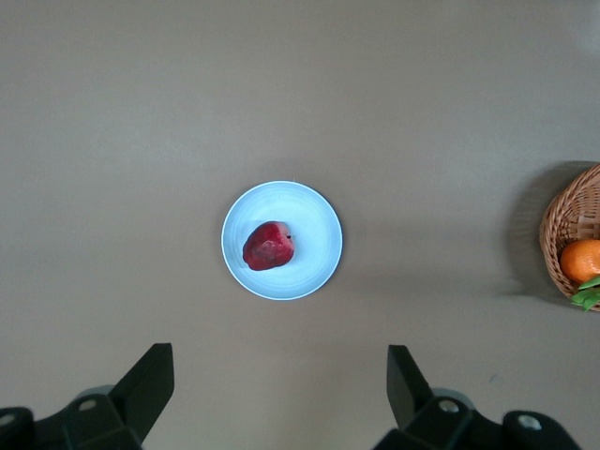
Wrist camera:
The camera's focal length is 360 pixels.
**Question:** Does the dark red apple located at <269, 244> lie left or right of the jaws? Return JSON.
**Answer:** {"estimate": "left"}

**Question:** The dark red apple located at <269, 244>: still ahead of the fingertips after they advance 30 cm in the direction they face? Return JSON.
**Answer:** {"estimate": true}

